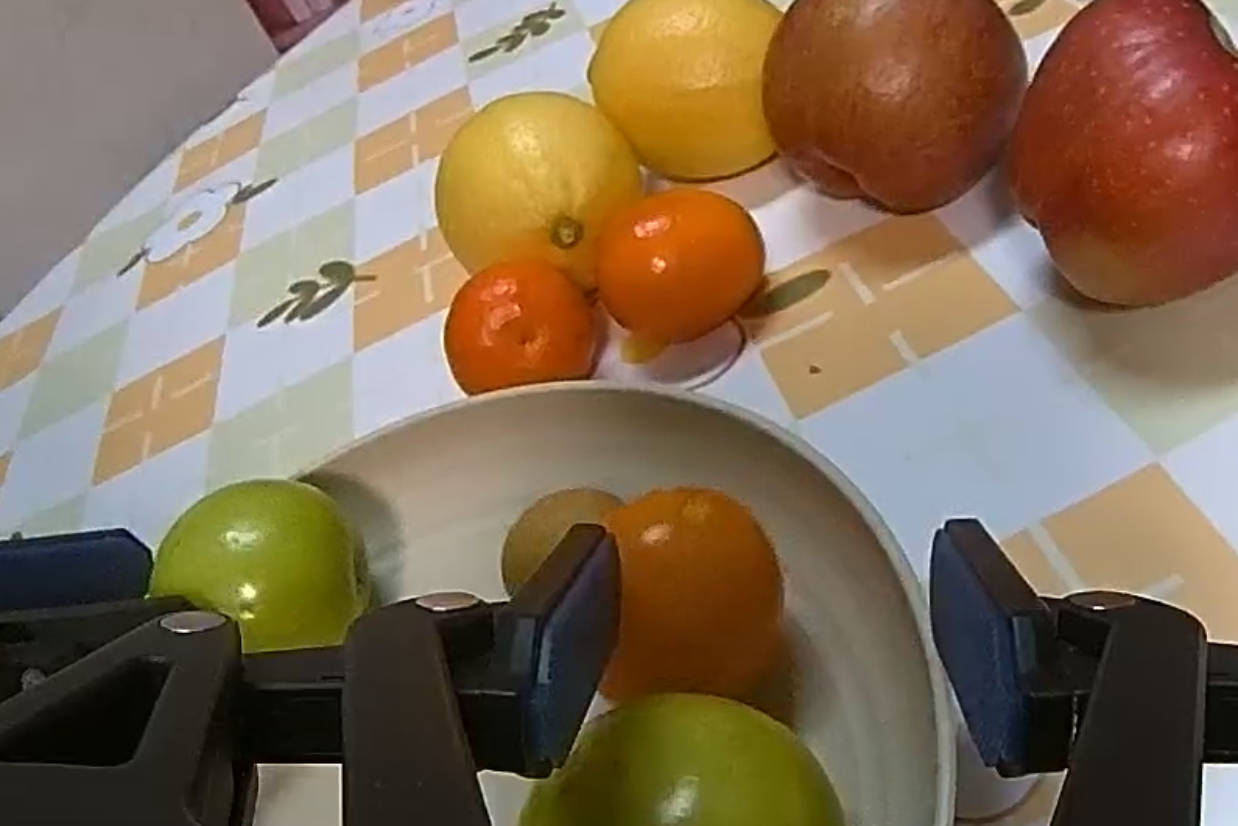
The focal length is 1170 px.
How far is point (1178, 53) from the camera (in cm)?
21.0
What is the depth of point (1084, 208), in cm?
21.7
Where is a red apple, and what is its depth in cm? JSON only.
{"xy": [1157, 167], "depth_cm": 20.6}
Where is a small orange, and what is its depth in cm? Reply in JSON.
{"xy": [517, 321], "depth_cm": 27.0}
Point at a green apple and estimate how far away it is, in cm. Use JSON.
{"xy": [682, 780], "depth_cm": 14.0}
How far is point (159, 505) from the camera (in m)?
0.318
